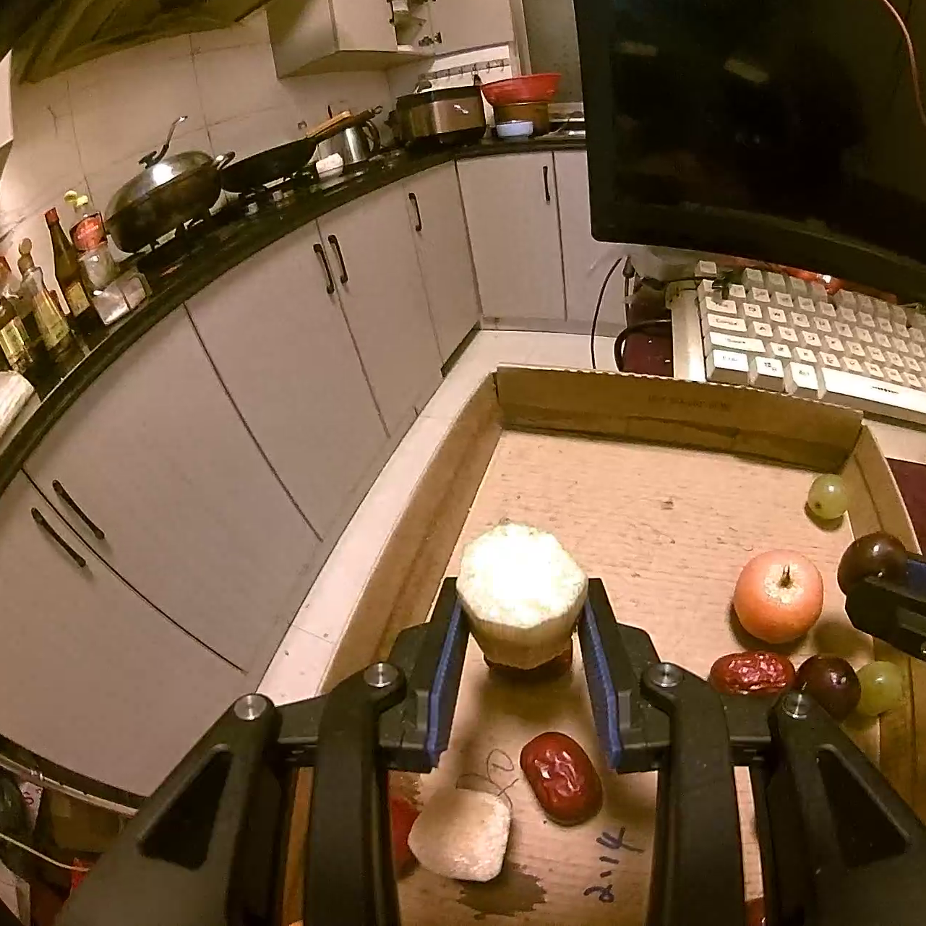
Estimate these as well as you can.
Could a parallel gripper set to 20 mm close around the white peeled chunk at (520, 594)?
Nope.
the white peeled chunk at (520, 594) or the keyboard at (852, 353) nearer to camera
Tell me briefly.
It looks like the white peeled chunk is nearer.
